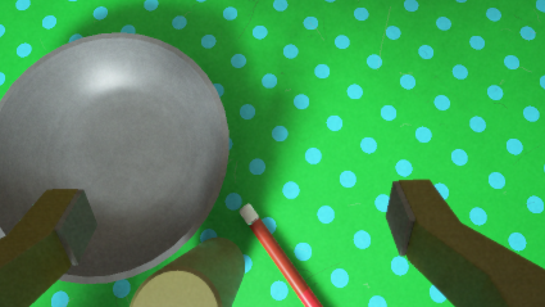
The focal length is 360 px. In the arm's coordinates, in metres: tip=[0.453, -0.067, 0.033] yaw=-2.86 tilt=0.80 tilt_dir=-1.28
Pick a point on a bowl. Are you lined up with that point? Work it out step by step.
Bowl: pixel (110, 147)
Spot straight below the gripper: (256, 199)
Error right in the image ≈ -0.082 m
Error up in the image ≈ 0.031 m
Image right, in the arm's axes = (cos(yaw), sin(yaw)) = (cos(-2.86), sin(-2.86)) = (-0.961, -0.278)
Image up, in the arm's axes = (-sin(yaw), cos(yaw)) = (0.278, -0.961)
Move = error right × image right + error up × image up = -0.082 × (-0.961, -0.278) + 0.031 × (0.278, -0.961) = (0.087, -0.007) m
Goal = tip + move = (0.453, -0.067) + (0.087, -0.007) = (0.540, -0.074) m
Distance to move = √(0.087² + (-0.007)²) = 0.087 m
Lined up (within 0.02 m)? 0.087 ≥ 0.02, so no
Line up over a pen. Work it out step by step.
Pen: pixel (295, 280)
Spot straight below the gripper: (256, 199)
Error right in the image ≈ 0.020 m
Error up in the image ≈ -0.040 m
Image right, in the arm's axes = (cos(yaw), sin(yaw)) = (cos(-2.86), sin(-2.86)) = (-0.961, -0.278)
Image up, in the arm's axes = (-sin(yaw), cos(yaw)) = (0.278, -0.961)
Move = error right × image right + error up × image up = 0.020 × (-0.961, -0.278) + (-0.040) × (0.278, -0.961) = (-0.030, 0.033) m
Goal = tip + move = (0.453, -0.067) + (-0.030, 0.033) = (0.423, -0.034) m
Distance to move = √((-0.030)² + 0.033²) = 0.045 m
Lined up before moving (within 0.02 m)? 0.045 ≥ 0.02, so no
